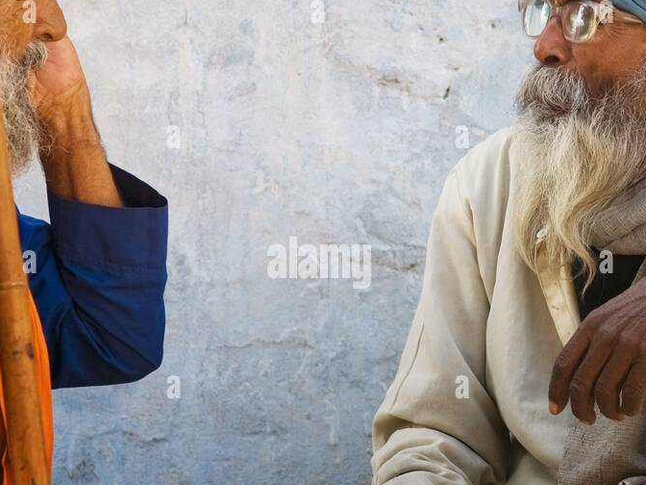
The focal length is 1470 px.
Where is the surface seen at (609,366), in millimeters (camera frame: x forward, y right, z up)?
(3120, 609, -262)

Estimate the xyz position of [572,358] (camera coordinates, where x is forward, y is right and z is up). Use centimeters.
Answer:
(314, 53, -25)

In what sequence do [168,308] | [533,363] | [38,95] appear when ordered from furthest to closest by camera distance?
1. [168,308]
2. [533,363]
3. [38,95]

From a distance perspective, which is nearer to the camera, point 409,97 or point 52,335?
point 52,335

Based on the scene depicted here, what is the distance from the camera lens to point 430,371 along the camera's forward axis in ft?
12.5

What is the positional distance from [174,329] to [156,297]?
1.77 m

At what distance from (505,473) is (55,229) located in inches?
56.0

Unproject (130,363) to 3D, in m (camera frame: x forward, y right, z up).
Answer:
(3.16, -0.42, -0.26)

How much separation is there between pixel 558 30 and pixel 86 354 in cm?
163

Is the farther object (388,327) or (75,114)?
(388,327)

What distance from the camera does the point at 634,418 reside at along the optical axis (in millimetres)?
3518

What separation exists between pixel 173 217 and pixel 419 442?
5.08ft

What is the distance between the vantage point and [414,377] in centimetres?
383

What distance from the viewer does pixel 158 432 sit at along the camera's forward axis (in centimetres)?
489

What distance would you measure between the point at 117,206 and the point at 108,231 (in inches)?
2.3

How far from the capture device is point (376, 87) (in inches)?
197

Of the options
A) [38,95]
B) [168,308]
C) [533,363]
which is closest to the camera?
[38,95]

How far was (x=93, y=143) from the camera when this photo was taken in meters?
3.07

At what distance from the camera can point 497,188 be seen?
3969mm

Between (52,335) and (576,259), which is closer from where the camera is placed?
(52,335)

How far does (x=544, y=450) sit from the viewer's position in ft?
12.0

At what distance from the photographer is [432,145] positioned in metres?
5.05

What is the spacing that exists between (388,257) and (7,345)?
263 cm
